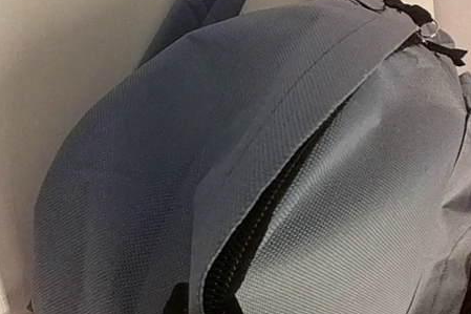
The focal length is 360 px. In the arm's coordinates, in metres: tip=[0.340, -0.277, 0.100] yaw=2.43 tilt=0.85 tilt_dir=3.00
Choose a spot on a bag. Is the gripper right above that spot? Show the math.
Bag: pixel (131, 182)
Where the gripper would land: (72, 213)
Error right in the picture ~ 0.001 m
Error up in the picture ~ 0.027 m
Picture right, in the arm's axes = (cos(yaw), sin(yaw)) = (cos(2.43), sin(2.43)) = (-0.757, 0.653)
Picture up, in the arm's axes = (-sin(yaw), cos(yaw)) = (-0.653, -0.757)
Move = error right * picture right + error up * picture up = 0.001 * (-0.757, 0.653) + 0.027 * (-0.653, -0.757) = (-0.018, -0.020) m
Goal = tip + move = (0.340, -0.277) + (-0.018, -0.020) = (0.322, -0.297) m
Distance to move = sqrt((-0.018)**2 + (-0.020)**2) = 0.027 m
Lined up (within 0.02 m)? 0.027 >= 0.02, so no
